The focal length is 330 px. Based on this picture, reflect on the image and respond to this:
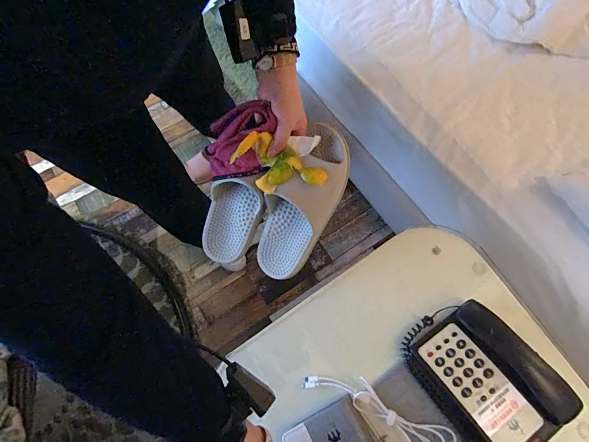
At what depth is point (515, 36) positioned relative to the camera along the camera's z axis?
87.3 cm

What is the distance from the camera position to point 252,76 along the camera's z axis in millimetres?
1492

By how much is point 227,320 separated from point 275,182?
0.77 m

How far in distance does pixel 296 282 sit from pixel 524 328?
72.4 centimetres

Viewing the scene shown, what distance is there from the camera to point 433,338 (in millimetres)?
570

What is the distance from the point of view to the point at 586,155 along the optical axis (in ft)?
2.53

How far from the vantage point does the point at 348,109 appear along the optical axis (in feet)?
3.40

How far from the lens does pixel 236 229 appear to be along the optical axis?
605mm

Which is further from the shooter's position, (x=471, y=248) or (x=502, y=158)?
(x=502, y=158)

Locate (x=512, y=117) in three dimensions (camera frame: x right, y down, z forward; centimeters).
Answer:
(54.7, -26.1, 83.9)

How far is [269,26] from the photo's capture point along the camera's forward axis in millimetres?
447

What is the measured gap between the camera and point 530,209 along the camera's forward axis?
0.72 metres

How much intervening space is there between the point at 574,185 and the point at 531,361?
0.41 metres

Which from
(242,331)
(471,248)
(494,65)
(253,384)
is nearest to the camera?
(253,384)

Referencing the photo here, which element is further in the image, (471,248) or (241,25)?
(471,248)

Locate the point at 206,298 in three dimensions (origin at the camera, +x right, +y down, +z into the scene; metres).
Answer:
(-0.311, 0.273, 1.178)

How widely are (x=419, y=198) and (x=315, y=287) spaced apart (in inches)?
18.56

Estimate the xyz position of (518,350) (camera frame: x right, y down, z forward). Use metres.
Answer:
(0.357, 0.206, 0.532)

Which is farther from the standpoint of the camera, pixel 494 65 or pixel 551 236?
pixel 494 65

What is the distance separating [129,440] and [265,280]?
2.064 feet

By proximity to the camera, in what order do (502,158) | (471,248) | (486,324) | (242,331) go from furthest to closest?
(242,331)
(502,158)
(471,248)
(486,324)

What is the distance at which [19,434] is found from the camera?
2.204ft

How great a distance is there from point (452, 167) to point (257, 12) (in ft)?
1.86
